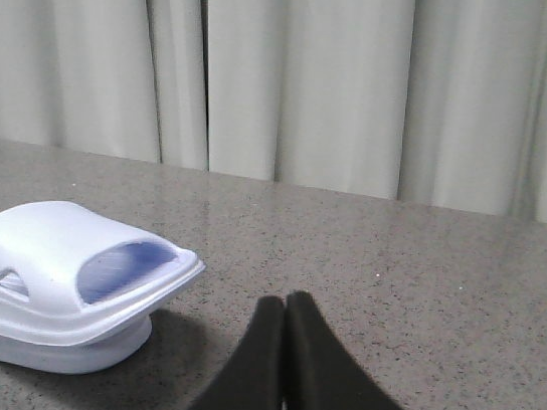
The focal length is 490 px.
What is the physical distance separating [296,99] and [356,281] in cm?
30.1

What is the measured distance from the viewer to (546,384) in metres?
0.33

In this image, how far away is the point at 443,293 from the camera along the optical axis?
0.43 metres

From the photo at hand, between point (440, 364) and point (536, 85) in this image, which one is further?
point (536, 85)

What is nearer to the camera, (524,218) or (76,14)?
(524,218)

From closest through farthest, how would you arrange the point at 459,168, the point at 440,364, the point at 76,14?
the point at 440,364, the point at 459,168, the point at 76,14

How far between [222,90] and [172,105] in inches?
3.43

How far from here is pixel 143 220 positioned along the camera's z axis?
0.54 m

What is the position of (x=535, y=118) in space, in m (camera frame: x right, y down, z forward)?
(0.314, -0.104, 0.585)

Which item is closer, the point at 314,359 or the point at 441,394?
the point at 314,359

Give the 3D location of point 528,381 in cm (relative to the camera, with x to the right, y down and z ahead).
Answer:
(17.2, 11.9, 33.3)

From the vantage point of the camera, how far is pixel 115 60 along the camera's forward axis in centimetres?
68.7

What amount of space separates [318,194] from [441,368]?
1.077 ft

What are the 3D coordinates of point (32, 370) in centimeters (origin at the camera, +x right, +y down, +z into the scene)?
(-15.4, 10.6, 32.4)

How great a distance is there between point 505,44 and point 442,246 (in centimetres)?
23.8

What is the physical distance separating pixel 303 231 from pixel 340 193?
0.440 ft

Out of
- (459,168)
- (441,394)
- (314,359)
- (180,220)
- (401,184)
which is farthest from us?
(401,184)

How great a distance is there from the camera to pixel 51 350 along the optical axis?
30.1cm

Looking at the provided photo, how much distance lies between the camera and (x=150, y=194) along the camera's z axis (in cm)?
60.6

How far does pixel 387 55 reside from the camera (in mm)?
578

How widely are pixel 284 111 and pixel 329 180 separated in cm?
11.2

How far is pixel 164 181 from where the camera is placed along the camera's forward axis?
65.3 centimetres

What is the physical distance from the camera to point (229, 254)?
47.7 cm
